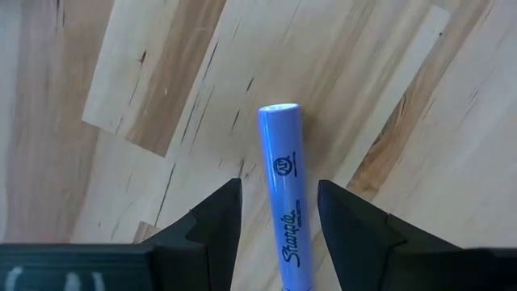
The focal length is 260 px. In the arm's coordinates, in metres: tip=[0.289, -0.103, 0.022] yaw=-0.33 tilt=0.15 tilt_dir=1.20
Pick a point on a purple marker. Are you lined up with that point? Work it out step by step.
Purple marker: pixel (283, 186)
Where the gripper would land: (283, 190)
Error right in the image ~ -0.001 m
Error up in the image ~ 0.002 m
Image right, in the arm's axes = (cos(yaw), sin(yaw)) = (cos(-0.33), sin(-0.33)) = (0.946, -0.324)
Image up, in the arm's axes = (-sin(yaw), cos(yaw)) = (0.324, 0.946)
Move = error right * image right + error up * image up = -0.001 * (0.946, -0.324) + 0.002 * (0.324, 0.946) = (0.000, 0.002) m
Goal = tip + move = (0.289, -0.103) + (0.000, 0.002) = (0.289, -0.101) m
Distance to move = sqrt(0.000**2 + 0.002**2) = 0.002 m
Lined up (within 0.02 m)? 0.002 < 0.02, so yes
